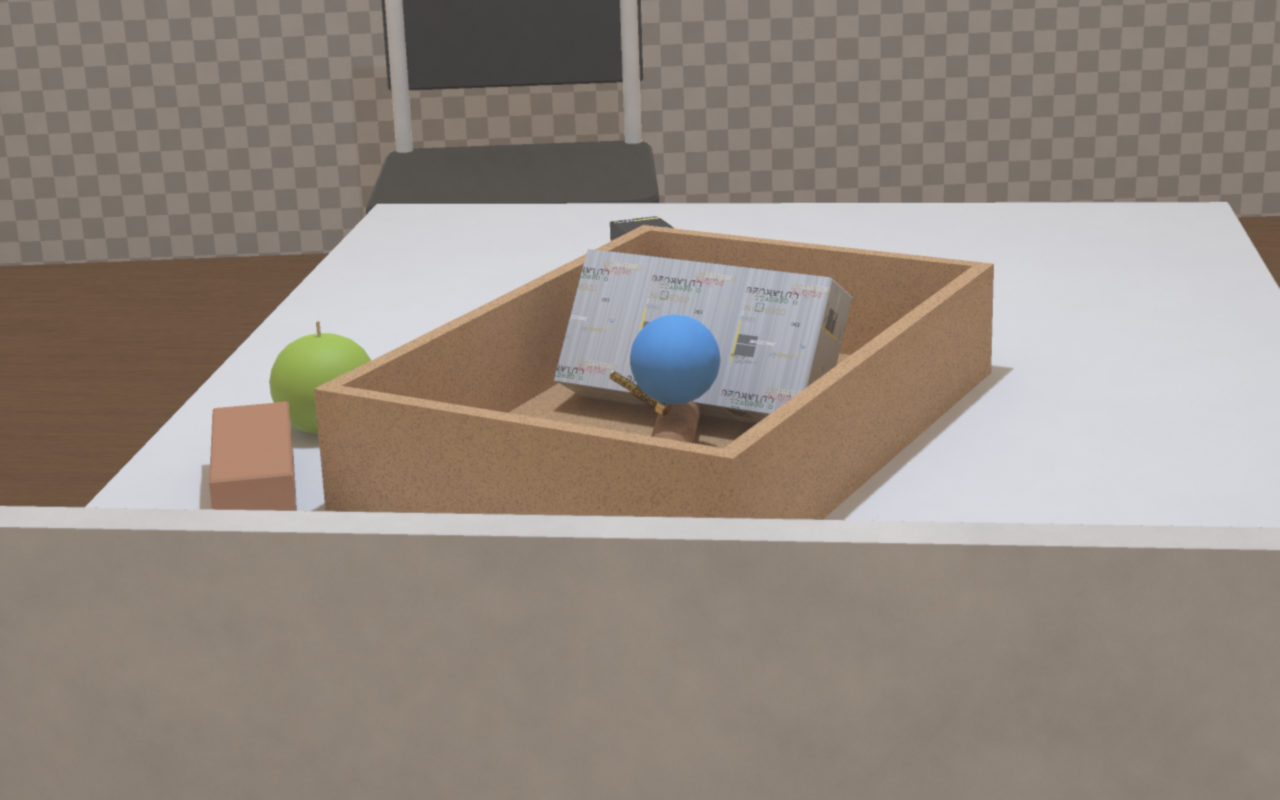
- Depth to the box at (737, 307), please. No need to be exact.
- About 125 cm.
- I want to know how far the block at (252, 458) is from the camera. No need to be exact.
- About 115 cm.
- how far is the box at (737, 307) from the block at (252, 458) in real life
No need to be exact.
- About 31 cm.
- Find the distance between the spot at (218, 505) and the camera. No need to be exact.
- About 112 cm.
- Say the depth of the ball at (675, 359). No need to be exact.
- About 118 cm.
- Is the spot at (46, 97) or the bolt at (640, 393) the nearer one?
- The bolt at (640, 393).
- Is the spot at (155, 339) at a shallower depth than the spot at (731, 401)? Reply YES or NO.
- NO.
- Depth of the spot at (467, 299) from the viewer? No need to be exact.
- About 155 cm.
